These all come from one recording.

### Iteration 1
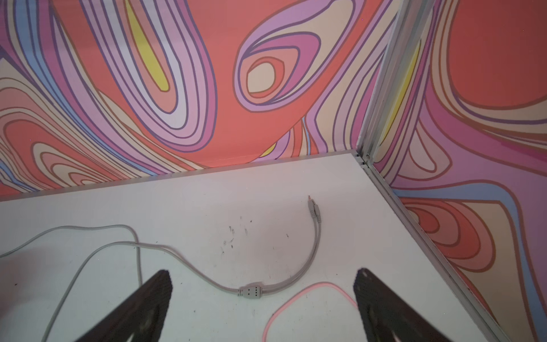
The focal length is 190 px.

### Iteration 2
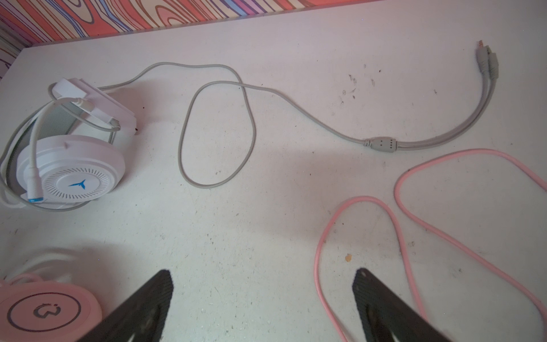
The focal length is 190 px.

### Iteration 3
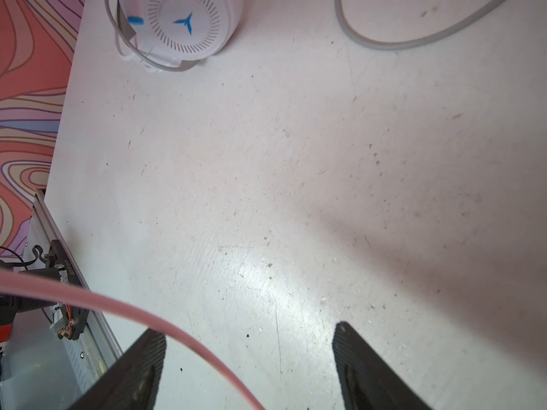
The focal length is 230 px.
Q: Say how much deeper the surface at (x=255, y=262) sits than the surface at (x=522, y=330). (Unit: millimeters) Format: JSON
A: {"estimate_mm": 73}
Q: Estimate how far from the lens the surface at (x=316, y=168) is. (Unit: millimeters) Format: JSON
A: {"estimate_mm": 175}
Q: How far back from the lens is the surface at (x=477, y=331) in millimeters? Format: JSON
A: {"estimate_mm": 129}
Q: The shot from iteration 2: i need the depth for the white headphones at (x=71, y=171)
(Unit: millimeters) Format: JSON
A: {"estimate_mm": 223}
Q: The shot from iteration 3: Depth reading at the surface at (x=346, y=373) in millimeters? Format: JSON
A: {"estimate_mm": 89}
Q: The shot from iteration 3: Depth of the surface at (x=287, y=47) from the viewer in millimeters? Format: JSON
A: {"estimate_mm": 192}
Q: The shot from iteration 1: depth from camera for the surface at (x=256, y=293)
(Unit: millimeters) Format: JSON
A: {"estimate_mm": 270}
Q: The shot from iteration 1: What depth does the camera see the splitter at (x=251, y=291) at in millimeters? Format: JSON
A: {"estimate_mm": 269}
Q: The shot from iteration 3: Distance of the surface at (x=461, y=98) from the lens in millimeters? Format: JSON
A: {"estimate_mm": 137}
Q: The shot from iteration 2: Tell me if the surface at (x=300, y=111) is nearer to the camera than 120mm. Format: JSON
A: {"estimate": false}
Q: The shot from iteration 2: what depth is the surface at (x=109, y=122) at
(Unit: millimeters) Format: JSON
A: {"estimate_mm": 255}
